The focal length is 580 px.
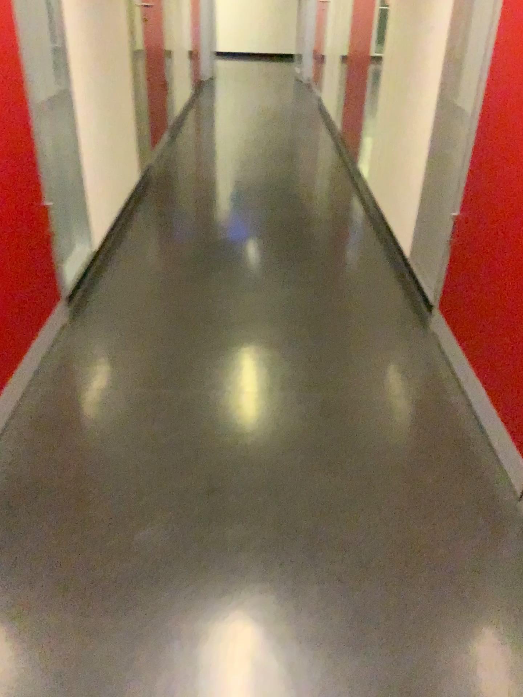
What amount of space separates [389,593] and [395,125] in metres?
2.47

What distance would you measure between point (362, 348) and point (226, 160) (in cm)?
284

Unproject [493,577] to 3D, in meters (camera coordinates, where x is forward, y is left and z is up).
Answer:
(1.39, -0.56, -0.56)

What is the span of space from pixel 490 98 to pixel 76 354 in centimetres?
165

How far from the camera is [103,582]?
4.42 ft

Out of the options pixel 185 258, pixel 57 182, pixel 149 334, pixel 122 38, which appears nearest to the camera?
pixel 149 334

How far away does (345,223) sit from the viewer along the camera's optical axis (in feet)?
11.4

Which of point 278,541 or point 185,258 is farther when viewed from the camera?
point 185,258

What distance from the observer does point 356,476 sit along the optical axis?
1667mm

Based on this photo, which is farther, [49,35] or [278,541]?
[49,35]

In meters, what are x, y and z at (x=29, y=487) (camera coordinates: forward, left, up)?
(1.60, 0.63, -0.40)

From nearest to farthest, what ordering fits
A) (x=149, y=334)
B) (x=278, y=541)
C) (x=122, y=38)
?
1. (x=278, y=541)
2. (x=149, y=334)
3. (x=122, y=38)

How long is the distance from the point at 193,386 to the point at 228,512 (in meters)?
0.58

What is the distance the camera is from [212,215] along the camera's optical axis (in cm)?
355

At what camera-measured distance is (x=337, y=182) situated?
4113 millimetres

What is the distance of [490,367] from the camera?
1820mm

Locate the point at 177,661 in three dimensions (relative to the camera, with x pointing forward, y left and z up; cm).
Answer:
(119, 17, -66)

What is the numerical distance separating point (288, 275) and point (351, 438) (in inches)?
48.0

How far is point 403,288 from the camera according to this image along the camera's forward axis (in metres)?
2.75

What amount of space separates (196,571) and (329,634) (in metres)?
0.34

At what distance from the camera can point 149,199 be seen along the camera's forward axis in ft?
12.3

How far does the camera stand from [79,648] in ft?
3.98
